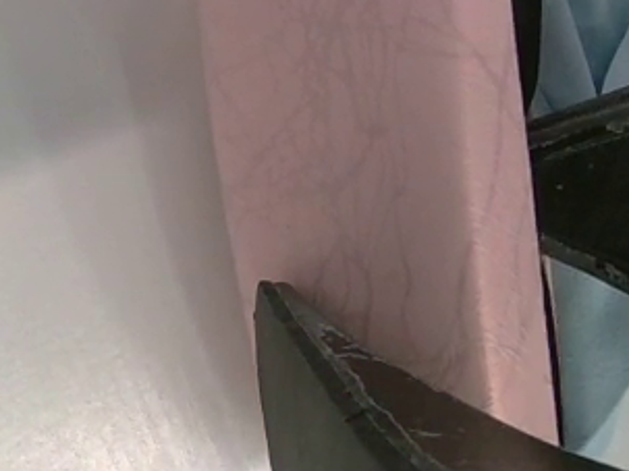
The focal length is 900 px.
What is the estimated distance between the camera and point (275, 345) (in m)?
0.132

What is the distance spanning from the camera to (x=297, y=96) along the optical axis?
0.145 metres

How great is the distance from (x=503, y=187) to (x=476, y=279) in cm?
1.3

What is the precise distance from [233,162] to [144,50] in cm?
3.5

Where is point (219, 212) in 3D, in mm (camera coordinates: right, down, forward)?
(-21, -5, 192)

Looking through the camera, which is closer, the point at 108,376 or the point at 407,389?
the point at 407,389

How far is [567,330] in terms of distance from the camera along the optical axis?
23.3cm

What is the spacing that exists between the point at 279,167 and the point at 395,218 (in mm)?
25

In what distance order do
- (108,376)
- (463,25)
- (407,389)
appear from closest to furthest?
(407,389) → (463,25) → (108,376)

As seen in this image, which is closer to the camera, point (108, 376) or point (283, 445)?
point (283, 445)

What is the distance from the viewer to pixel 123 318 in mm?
186

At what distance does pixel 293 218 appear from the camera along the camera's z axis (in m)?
0.151

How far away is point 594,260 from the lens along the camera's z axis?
17.7 centimetres

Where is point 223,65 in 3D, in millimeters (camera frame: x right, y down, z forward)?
(-16, -29, 155)

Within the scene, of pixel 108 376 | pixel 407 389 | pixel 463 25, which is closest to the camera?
pixel 407 389

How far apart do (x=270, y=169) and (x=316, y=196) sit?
1.1 cm

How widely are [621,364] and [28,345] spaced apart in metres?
0.155

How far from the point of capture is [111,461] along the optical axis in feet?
0.632

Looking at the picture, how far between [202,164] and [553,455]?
11.6 cm

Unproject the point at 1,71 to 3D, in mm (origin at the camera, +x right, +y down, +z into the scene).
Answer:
(-59, -31, 161)

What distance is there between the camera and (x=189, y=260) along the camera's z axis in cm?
19.1

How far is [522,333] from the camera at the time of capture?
0.133 meters
